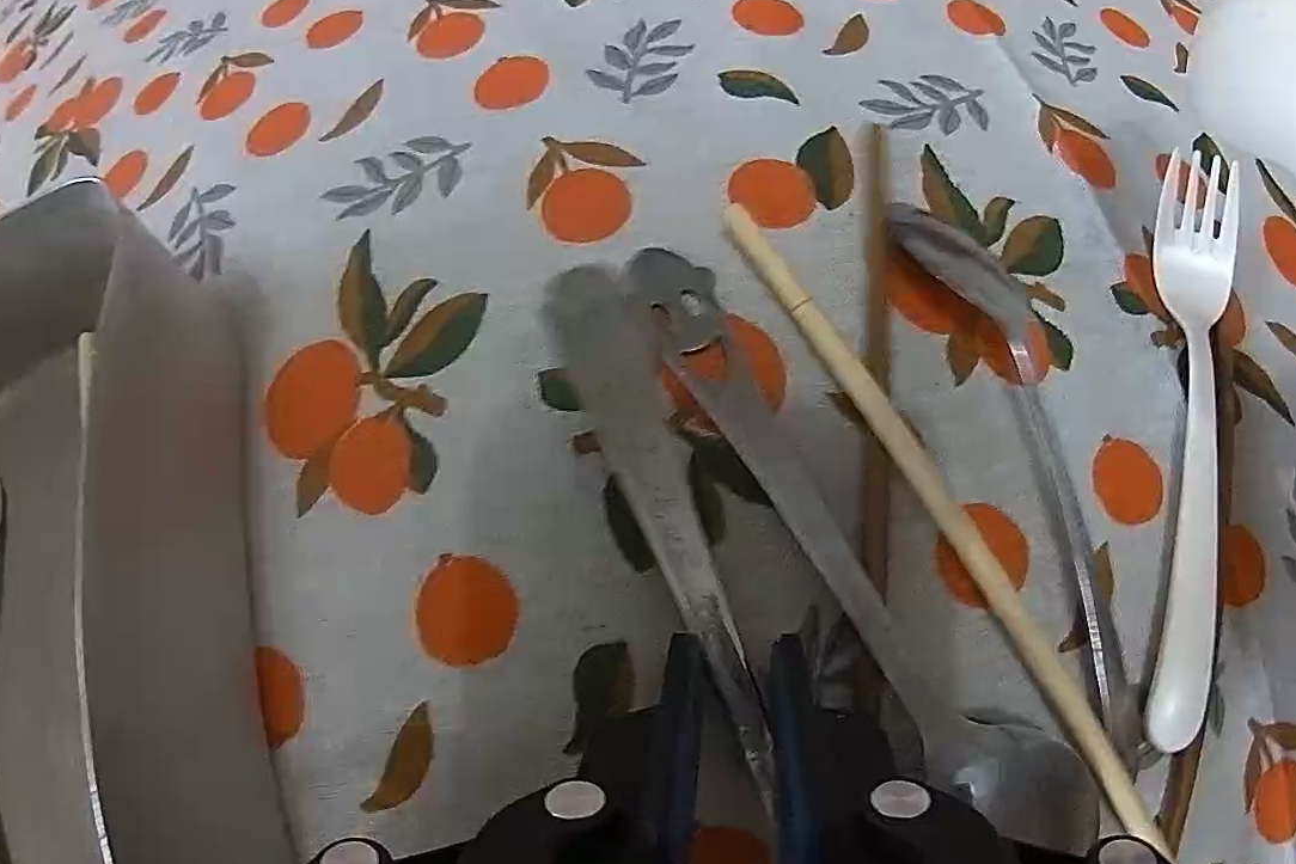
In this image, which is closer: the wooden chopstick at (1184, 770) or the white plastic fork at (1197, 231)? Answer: wooden chopstick
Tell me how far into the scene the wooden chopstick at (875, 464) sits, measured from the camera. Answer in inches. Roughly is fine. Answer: 6
